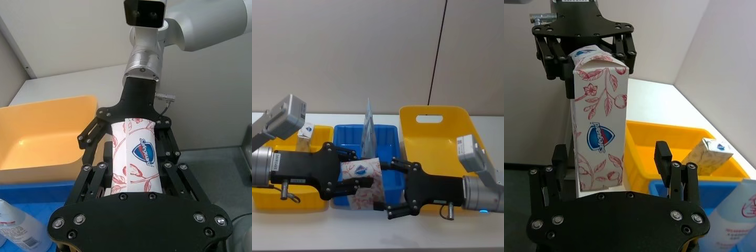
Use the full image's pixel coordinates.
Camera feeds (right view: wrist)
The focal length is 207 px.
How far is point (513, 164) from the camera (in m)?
1.20
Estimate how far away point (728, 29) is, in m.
0.71
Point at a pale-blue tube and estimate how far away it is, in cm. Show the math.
Pixel: (751, 210)
Opposite edges: (721, 202), (749, 230)
Apparent size = sqrt((749 - 721)^2 + (230 - 202)^2) = 40 px
True size ≈ 4.9 cm
Distance from the camera = focal length * true size / apparent size = 207 * 4.9 / 40 = 25.4 cm
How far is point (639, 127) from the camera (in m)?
0.50
